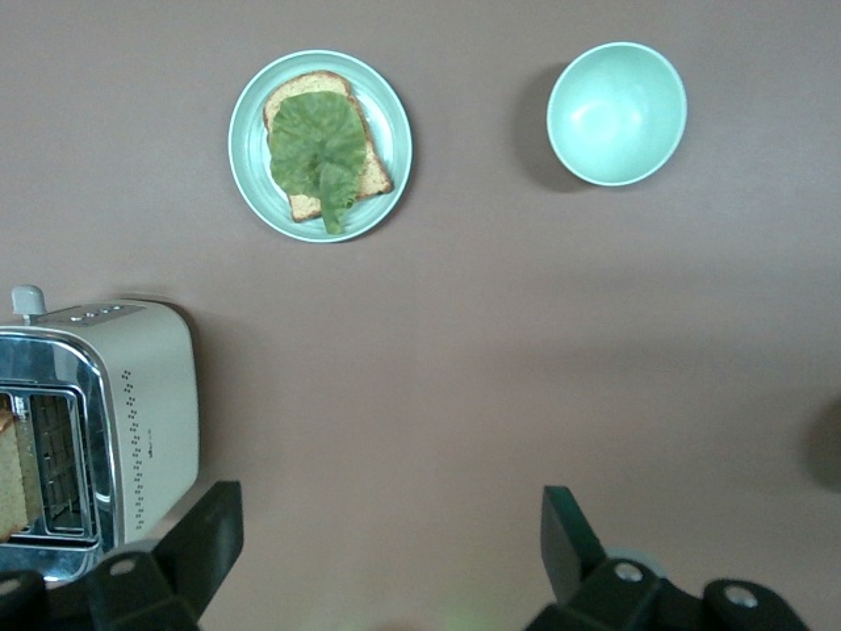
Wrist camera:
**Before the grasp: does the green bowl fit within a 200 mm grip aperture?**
Yes.

